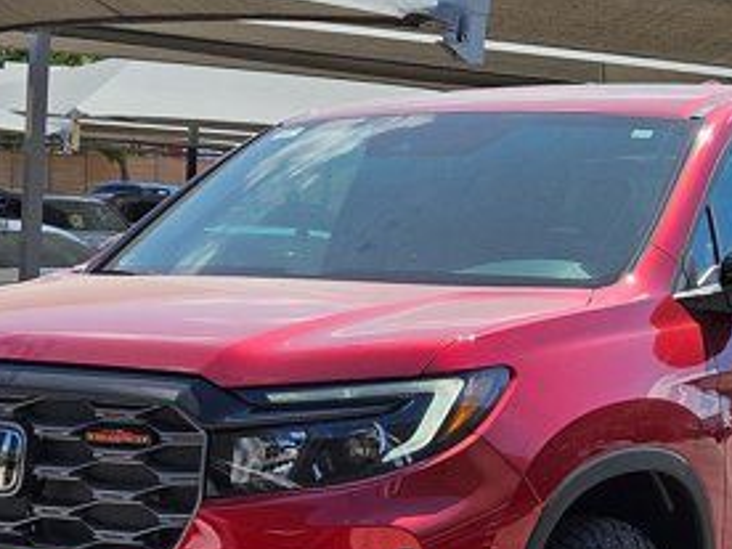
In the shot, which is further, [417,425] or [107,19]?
[107,19]

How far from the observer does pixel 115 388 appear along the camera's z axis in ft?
14.6

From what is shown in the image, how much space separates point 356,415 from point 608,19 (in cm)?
1151

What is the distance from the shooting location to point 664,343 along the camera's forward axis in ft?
16.6

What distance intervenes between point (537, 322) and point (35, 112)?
8839 millimetres

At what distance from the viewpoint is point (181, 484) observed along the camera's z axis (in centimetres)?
438

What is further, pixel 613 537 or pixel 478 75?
pixel 478 75

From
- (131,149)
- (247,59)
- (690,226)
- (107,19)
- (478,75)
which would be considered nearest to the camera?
(690,226)

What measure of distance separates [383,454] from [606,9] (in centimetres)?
1098

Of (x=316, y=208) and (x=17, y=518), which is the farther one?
(x=316, y=208)

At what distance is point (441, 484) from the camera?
4318mm

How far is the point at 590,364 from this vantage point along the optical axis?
188 inches

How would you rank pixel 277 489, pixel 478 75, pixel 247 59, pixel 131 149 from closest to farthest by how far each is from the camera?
pixel 277 489 → pixel 247 59 → pixel 478 75 → pixel 131 149

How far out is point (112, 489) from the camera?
14.6 ft

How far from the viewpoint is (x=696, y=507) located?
16.8 feet

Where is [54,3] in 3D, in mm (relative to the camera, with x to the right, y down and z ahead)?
(-1872, -1621, 12748)

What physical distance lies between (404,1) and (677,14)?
416 centimetres

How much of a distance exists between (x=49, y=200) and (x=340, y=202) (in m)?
14.8

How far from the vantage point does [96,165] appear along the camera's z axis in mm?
59631

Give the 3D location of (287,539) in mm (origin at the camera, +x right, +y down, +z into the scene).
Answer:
(-160, 541, 4244)

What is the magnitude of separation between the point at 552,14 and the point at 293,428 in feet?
37.1

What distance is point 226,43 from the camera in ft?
48.8

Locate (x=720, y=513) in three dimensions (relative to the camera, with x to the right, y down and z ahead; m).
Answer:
(0.89, 0.60, 5.20)
